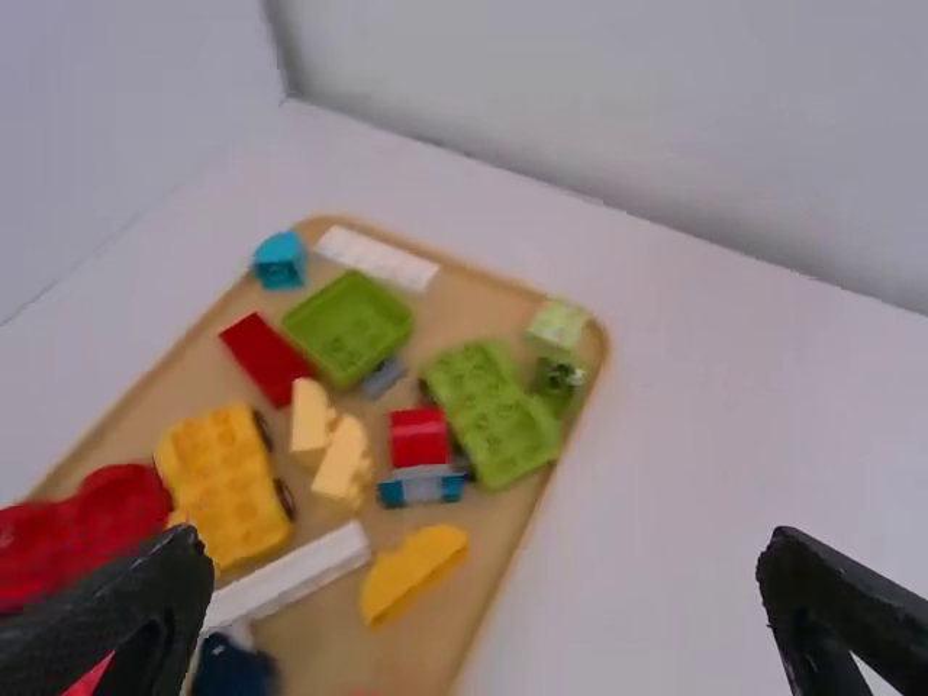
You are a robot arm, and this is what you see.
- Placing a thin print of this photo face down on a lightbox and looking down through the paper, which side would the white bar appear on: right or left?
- right
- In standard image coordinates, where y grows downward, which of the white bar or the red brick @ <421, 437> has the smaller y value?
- the red brick
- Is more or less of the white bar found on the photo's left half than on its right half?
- more
